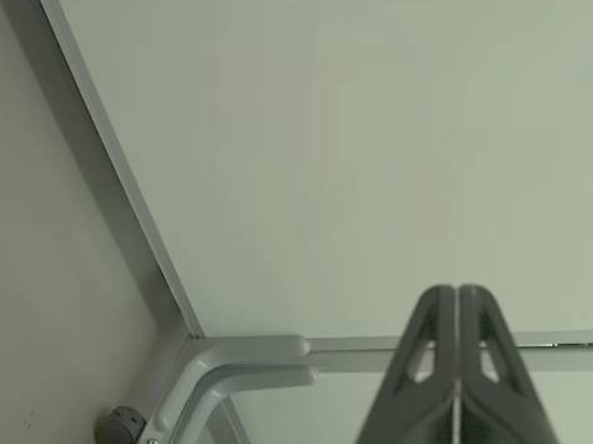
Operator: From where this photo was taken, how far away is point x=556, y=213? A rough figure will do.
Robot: around 71cm
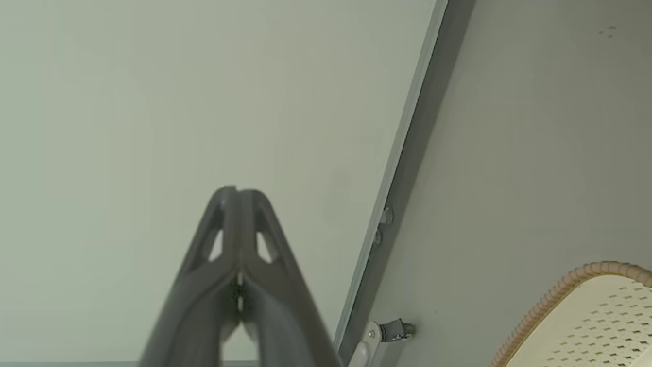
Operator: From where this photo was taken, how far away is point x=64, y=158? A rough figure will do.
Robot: around 70cm
